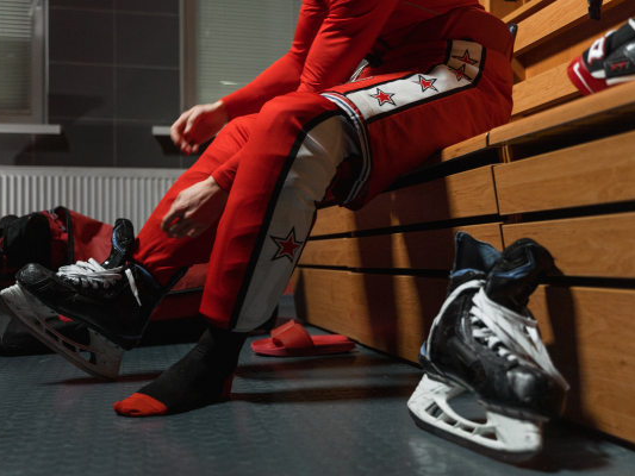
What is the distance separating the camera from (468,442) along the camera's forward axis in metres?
0.58

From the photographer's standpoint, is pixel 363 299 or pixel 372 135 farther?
pixel 363 299

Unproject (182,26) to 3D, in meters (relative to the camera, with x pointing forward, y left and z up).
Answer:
(3.03, 0.77, 1.20)

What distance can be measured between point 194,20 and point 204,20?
0.06m

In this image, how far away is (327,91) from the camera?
0.83 m

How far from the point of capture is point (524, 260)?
0.61 m

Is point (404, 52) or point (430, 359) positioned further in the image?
point (404, 52)

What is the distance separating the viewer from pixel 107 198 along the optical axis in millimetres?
2808

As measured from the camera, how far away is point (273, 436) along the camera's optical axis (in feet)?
2.13

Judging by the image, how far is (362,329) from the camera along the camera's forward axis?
1.28 m

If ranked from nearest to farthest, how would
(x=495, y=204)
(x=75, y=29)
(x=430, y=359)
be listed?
(x=430, y=359) < (x=495, y=204) < (x=75, y=29)

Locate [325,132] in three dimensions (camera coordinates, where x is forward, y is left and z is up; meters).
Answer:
(0.75, -0.01, 0.15)

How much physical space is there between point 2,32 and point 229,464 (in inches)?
123

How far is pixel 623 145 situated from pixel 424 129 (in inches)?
13.6

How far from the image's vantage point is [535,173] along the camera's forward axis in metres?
0.68

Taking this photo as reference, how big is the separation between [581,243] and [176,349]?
39.6 inches

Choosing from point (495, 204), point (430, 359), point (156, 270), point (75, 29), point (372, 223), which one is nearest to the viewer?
point (430, 359)

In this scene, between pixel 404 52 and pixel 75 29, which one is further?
pixel 75 29

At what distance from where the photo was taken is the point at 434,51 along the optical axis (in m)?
0.92

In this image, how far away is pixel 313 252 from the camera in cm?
159

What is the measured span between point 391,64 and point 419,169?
0.20m

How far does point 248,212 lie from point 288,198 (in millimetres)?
59

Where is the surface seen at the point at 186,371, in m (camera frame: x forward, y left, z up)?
(0.76, 0.19, -0.19)
